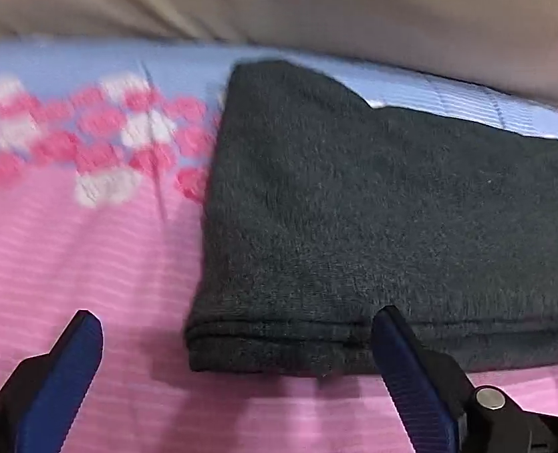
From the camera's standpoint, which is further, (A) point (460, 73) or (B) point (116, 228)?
(A) point (460, 73)

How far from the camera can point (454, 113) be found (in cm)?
33.8

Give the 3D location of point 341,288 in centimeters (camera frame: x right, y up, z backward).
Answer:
(2.2, -2.1, -14.1)

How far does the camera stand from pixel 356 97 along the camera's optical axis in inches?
10.49

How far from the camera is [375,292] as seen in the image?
0.141m

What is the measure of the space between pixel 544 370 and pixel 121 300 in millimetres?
209

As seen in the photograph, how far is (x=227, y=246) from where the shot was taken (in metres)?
0.160

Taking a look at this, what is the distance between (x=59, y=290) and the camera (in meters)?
0.160

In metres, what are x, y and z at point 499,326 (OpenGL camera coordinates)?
(0.085, -0.039, -0.140)

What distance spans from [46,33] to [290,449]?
0.406 m

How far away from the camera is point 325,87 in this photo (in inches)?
10.35

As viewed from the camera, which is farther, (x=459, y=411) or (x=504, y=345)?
(x=504, y=345)

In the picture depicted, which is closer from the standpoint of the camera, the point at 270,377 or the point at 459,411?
the point at 459,411

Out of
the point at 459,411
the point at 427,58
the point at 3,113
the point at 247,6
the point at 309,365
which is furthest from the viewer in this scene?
the point at 427,58

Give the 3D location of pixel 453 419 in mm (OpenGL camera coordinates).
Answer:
(34, -37, -68)

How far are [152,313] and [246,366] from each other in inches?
2.06

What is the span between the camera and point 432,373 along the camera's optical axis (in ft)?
0.269

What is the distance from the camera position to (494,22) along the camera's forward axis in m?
0.286

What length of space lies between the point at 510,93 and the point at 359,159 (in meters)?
0.286

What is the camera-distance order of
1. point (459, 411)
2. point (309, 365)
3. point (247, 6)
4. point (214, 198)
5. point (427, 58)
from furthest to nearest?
point (427, 58) > point (247, 6) > point (214, 198) > point (309, 365) > point (459, 411)

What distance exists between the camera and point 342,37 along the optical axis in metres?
0.331

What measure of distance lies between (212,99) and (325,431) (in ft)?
0.780

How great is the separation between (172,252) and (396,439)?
128mm
